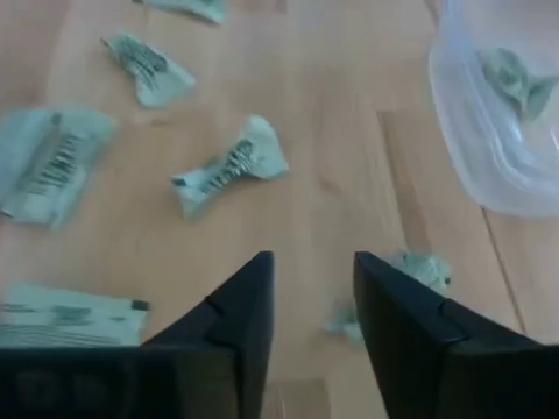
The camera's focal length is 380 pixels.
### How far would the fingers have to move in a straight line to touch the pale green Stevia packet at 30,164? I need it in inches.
My estimate: 5.7 in.

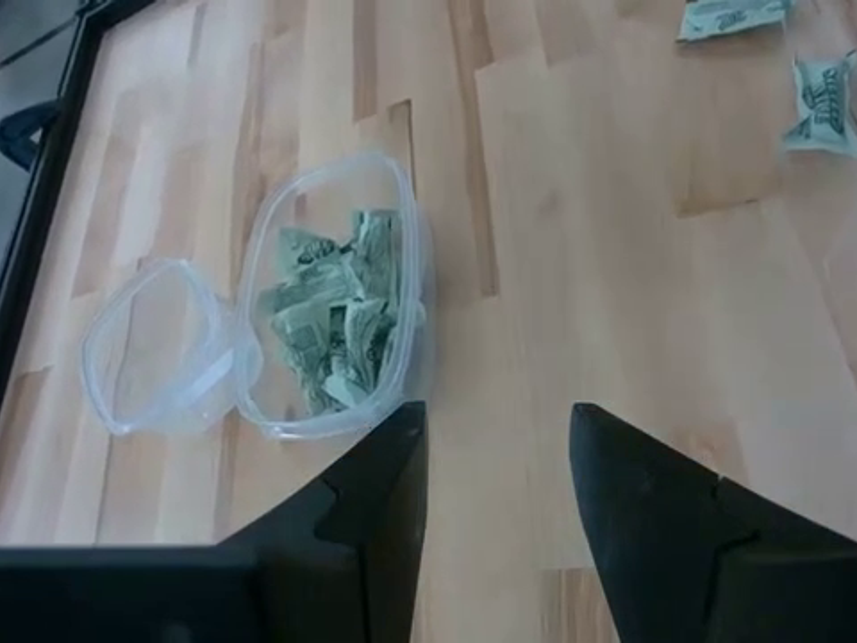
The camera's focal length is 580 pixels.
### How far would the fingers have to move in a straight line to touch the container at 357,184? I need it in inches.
My estimate: 11.0 in.

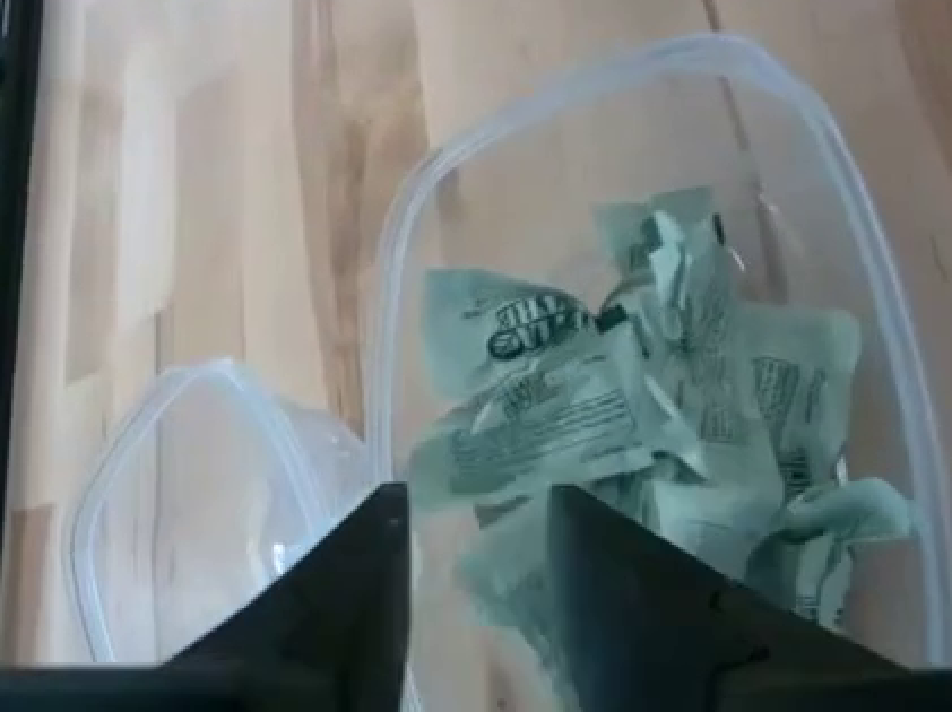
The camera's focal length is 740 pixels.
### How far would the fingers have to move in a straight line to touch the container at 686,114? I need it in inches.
My estimate: 4.8 in.

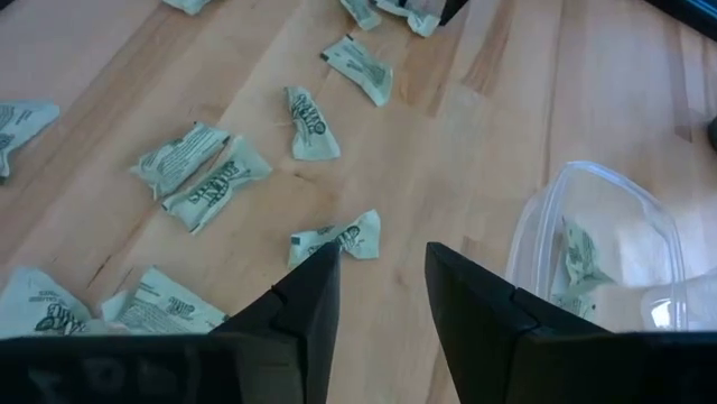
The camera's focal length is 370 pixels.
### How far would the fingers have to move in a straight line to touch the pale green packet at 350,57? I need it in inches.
My estimate: 8.1 in.

